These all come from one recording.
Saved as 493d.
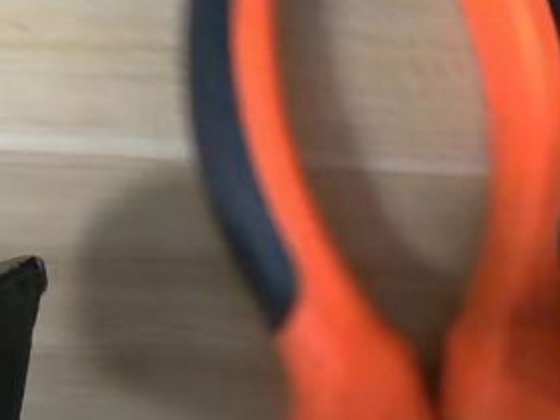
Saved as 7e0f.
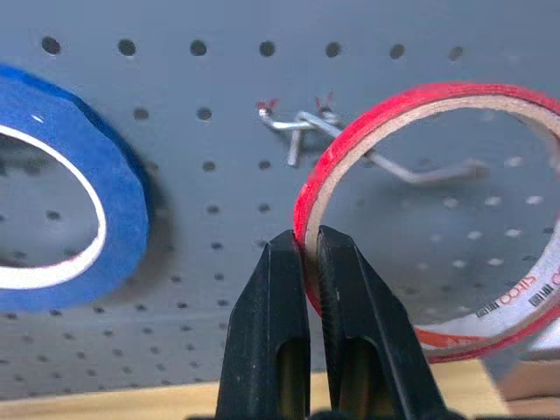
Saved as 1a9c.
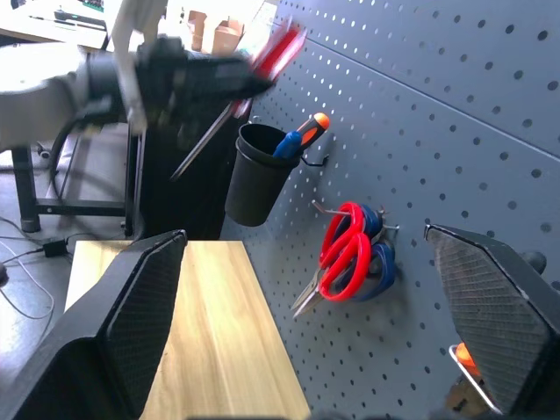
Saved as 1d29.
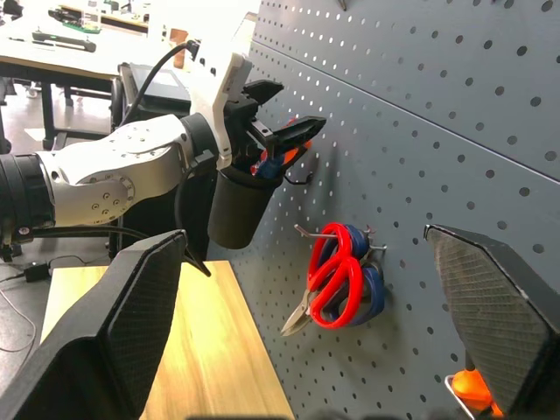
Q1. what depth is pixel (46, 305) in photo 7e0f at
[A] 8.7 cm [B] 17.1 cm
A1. B

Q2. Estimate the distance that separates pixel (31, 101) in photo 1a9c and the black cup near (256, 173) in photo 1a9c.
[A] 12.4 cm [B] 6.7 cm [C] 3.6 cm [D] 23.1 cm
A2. D

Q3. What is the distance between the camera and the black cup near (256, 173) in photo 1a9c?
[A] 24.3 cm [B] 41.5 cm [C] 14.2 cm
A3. B

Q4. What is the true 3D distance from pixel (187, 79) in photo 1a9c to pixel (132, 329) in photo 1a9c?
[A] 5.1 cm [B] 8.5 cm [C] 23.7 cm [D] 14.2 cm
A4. C

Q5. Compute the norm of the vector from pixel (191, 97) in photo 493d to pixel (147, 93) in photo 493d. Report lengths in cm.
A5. 1.6 cm

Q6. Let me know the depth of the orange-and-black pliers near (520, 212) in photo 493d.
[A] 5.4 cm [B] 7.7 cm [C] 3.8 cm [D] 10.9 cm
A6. D

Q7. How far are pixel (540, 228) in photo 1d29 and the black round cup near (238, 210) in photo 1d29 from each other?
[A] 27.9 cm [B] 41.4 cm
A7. A

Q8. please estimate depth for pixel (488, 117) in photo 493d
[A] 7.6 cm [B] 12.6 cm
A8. B

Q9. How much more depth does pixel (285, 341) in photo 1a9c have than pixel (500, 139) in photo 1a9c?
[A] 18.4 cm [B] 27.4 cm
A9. B

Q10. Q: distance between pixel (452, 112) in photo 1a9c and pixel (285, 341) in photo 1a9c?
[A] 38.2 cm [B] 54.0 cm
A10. A

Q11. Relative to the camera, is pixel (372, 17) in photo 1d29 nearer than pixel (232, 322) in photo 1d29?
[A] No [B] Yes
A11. B

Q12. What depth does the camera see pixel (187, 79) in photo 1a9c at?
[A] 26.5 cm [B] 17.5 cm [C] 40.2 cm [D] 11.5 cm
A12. A

